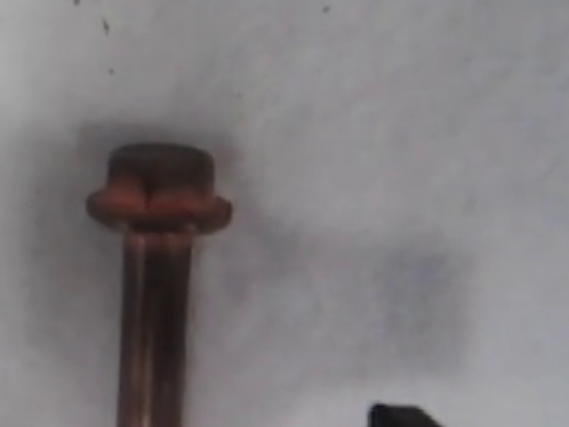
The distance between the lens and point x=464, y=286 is 16 cm.
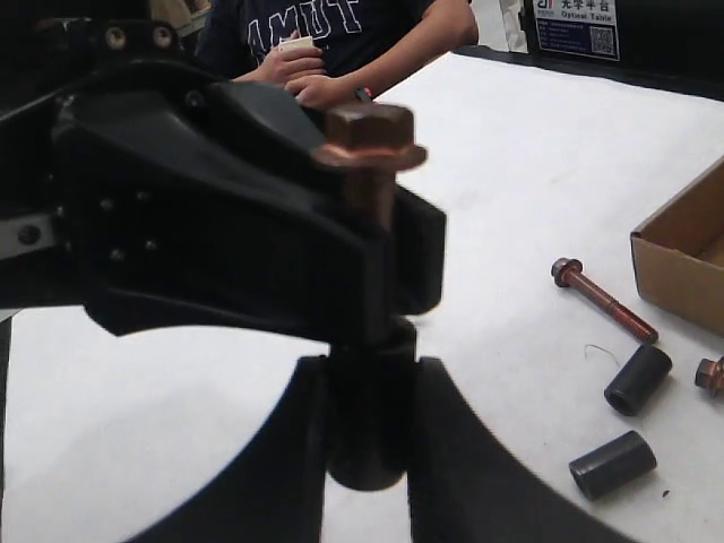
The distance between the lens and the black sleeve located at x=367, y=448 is 11 cm.
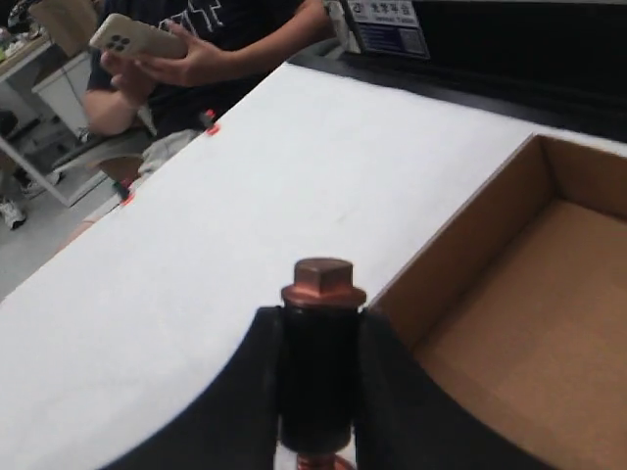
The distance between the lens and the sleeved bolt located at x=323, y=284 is 11 cm.
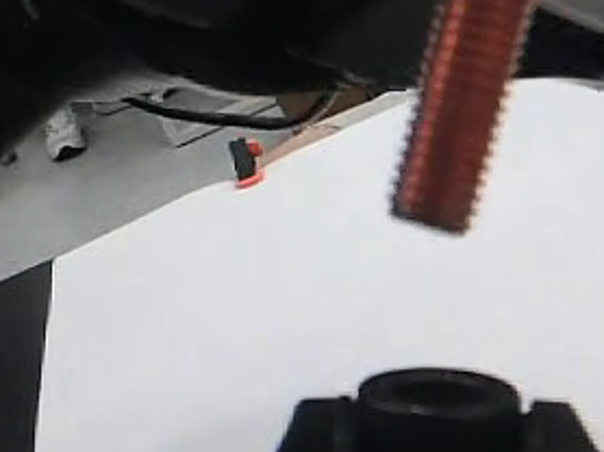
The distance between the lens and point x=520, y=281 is 46 cm.
